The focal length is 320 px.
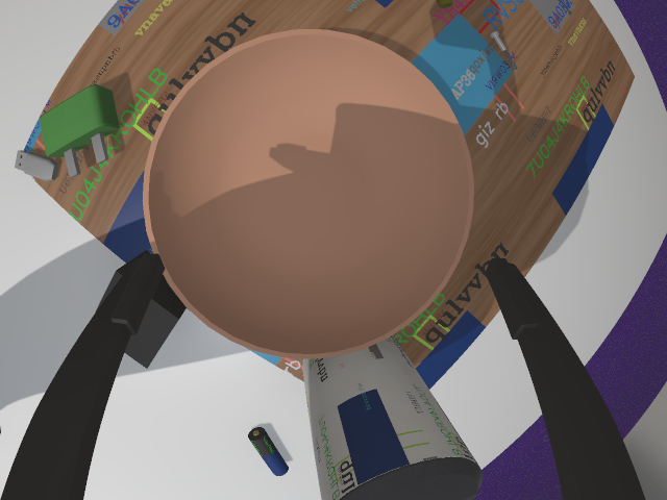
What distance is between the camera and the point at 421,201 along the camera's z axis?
17.2cm

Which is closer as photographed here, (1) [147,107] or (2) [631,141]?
(1) [147,107]

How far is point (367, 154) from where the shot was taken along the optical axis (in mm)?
174

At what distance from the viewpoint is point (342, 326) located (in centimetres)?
17.1

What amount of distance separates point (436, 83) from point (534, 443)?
8.199 feet

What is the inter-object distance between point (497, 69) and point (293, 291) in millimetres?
197

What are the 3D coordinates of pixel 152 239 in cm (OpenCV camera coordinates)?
(-8.3, -0.5, 13.2)

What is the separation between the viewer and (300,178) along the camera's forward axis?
6.76 inches

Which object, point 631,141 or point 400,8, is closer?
point 400,8

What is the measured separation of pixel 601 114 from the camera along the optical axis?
0.642ft

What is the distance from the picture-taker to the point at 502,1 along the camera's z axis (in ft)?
0.53

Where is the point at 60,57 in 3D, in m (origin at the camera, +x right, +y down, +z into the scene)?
(-0.177, -0.125, 0.129)

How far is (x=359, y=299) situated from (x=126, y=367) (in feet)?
0.56

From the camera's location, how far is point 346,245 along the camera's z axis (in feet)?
0.61

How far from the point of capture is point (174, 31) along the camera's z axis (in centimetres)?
14.1

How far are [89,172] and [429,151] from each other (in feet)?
0.65

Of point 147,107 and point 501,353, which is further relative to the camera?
point 501,353
